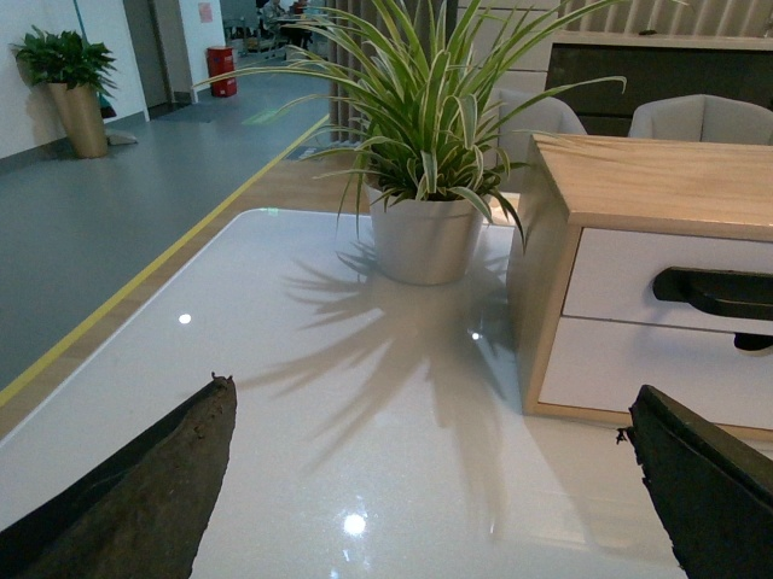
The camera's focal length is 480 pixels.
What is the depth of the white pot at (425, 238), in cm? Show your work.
True span ≈ 13.9 cm
Edges: (373, 233), (474, 247)
Span in the image = √((474 − 373)² + (247 − 233)²) = 102 px
Distance from the camera = focal length × true span / span in the image = 480 × 13.9 / 102 = 65.4 cm
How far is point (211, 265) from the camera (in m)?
0.714
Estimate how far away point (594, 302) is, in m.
0.386
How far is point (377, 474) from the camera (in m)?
0.409
